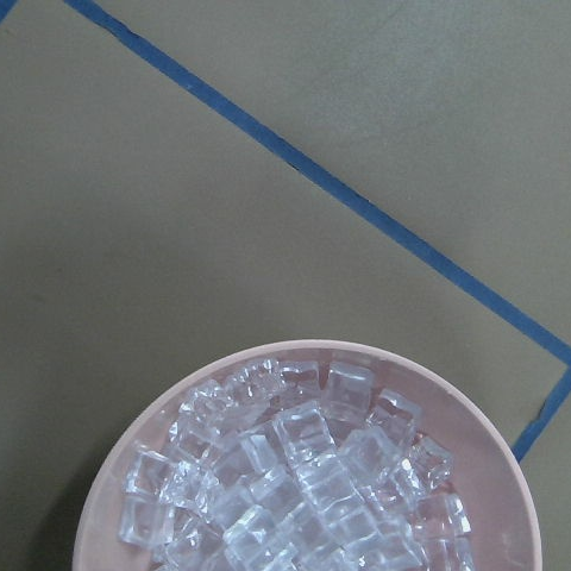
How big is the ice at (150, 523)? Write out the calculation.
Real size ≈ 2.6 cm
Opposite edges: (122, 518), (172, 528)
Size in pixels = √((172 - 122)² + (528 - 518)²) = 51 px
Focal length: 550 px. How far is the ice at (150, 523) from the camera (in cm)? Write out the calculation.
Depth = focal length × real size / size in pixels = 550 × 2.6 / 51 = 28.0 cm
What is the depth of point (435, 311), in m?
0.332
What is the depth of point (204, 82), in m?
0.324
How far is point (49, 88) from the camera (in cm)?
32.1
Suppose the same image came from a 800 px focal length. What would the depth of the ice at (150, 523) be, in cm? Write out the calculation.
Depth = focal length × real size / size in pixels = 800 × 2.6 / 51 = 40.8 cm
